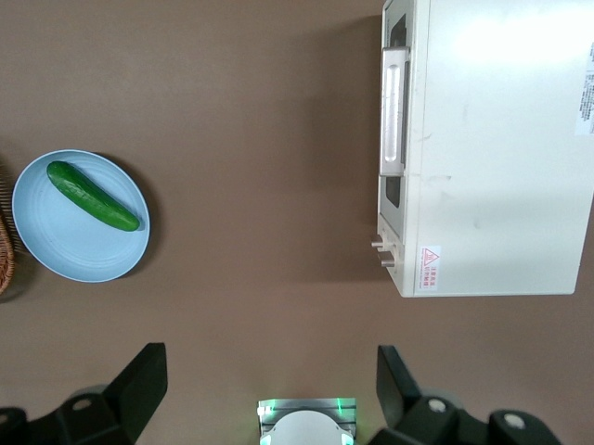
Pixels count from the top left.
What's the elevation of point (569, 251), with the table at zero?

8.2 inches

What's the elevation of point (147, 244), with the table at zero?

1.1 inches

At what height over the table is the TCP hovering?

17.8 inches

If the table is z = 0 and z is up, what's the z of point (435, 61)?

8.2 inches

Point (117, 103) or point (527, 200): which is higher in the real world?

Point (527, 200)

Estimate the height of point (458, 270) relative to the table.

8.2 inches

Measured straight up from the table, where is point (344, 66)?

0.0 inches

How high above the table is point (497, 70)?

8.2 inches

